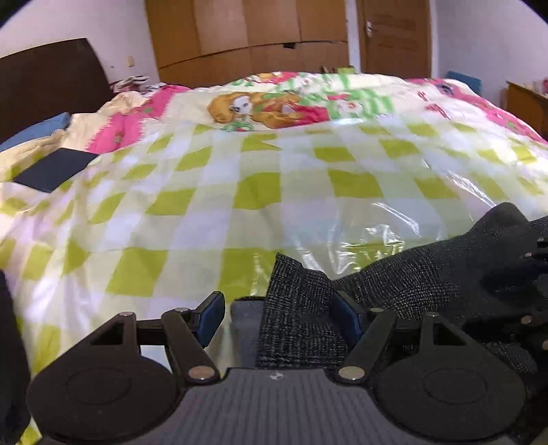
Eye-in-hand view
How much further away from here is the spot at pixel [169, 30] than the green-and-white checked quilt at pixel [260, 192], in centimeters?
=> 121.8cm.
Length of the straight line joining the brown wooden wardrobe at pixel [247, 38] and the spot at pixel [211, 112], in centimeters?
=> 157.7cm.
What distance separates the spot at pixel [210, 47] from the camera, in centimeters?
=> 163.7cm.
I'd like to know the distance between the green-and-white checked quilt at pixel [260, 192] and the spot at pixel [169, 30]. (in centimeters)
=> 226.9cm.
Estimate how far the spot at pixel [185, 367] lies from the spot at pixel [387, 395] in the physical scene. (in centimeters)
=> 5.3cm.
Please tell me the depth of the brown wooden wardrobe at pixel [247, 38] as seen from the camera. (in centimeters)
=> 159.7cm.
Quick one: the spot at pixel [447, 52] or the spot at pixel [185, 367], which is farther out from the camera?
=> The spot at pixel [447, 52].
